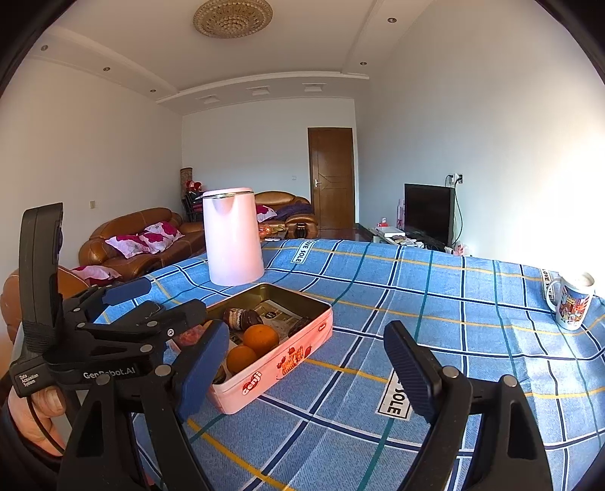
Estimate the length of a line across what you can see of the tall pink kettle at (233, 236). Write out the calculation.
Physical size ≈ 12.3 cm
Edges: (205, 240), (258, 233)
Size in the image = √((258 − 205)² + (240 − 233)²) = 53 px
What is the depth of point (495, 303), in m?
0.334
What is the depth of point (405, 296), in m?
0.410
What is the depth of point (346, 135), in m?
4.071
